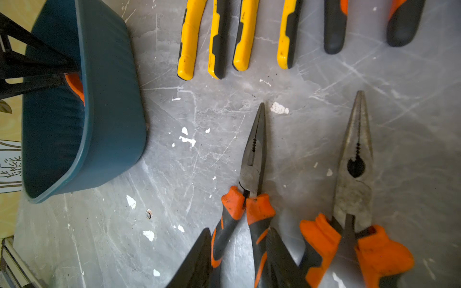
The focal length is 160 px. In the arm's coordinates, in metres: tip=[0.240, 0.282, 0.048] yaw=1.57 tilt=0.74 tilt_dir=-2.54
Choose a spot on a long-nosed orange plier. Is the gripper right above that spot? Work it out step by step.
Long-nosed orange plier: pixel (254, 154)
Going straight down, the gripper lands at: (251, 224)
Error right in the image ≈ 0.000 m
Error up in the image ≈ 0.048 m
Image right, in the arm's axes = (cos(yaw), sin(yaw)) = (cos(1.57), sin(1.57)) = (0.001, 1.000)
Image up, in the arm's axes = (-sin(yaw), cos(yaw)) = (-1.000, 0.001)
Move = error right × image right + error up × image up = 0.000 × (0.001, 1.000) + 0.048 × (-1.000, 0.001) = (-0.048, 0.000) m
Target = tip + move = (0.240, 0.282) + (-0.048, 0.000) = (0.192, 0.282) m
Distance to move = √((-0.048)² + 0.000²) = 0.048 m
Lined up (within 0.02 m)? 0.048 ≥ 0.02, so no
